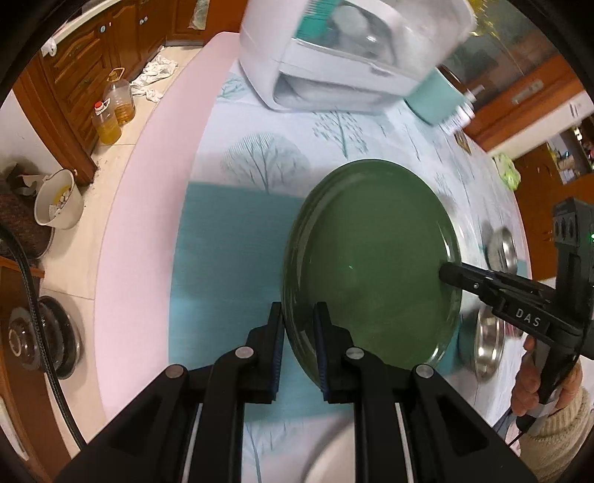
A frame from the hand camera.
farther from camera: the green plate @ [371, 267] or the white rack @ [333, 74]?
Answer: Comparing the white rack @ [333, 74] and the green plate @ [371, 267], the more distant object is the white rack.
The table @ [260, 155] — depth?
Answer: Along the camera's viewing axis, the table @ [260, 155] is 226 mm out.
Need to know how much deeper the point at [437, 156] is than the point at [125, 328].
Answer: Along the optical axis, the point at [437, 156] is offset behind the point at [125, 328] by 216 mm.
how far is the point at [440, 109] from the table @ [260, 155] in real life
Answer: As the crow flies, the table @ [260, 155] to the point at [440, 109] is 414 mm.
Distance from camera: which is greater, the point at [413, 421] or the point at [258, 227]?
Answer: Out of the point at [413, 421] and the point at [258, 227], the one further from the camera is the point at [258, 227].
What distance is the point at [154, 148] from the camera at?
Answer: In this image, the depth of the point at [154, 148] is roughly 188 mm.
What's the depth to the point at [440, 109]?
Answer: The estimated depth of the point at [440, 109] from the camera is 340 mm.
